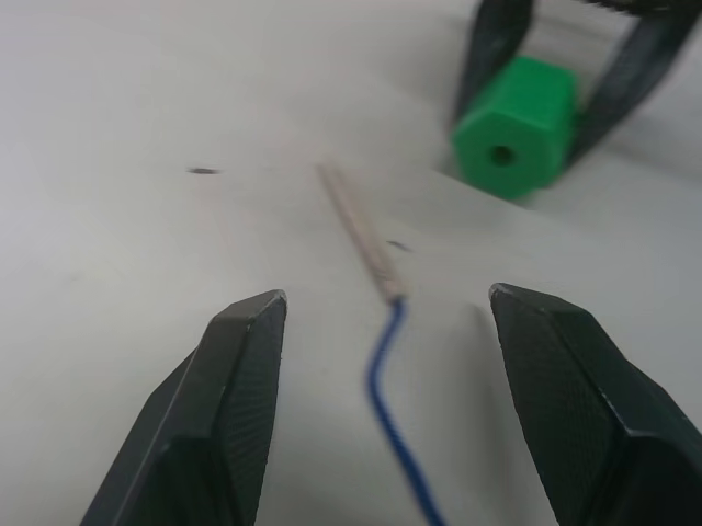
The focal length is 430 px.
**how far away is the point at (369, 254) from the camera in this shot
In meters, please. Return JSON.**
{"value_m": 0.118}

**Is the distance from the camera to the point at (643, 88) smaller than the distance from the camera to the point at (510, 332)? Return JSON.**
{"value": false}

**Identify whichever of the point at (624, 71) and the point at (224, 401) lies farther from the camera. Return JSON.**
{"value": "point at (624, 71)"}

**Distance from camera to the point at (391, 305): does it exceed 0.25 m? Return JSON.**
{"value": false}

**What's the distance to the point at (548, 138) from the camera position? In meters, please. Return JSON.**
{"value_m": 0.112}

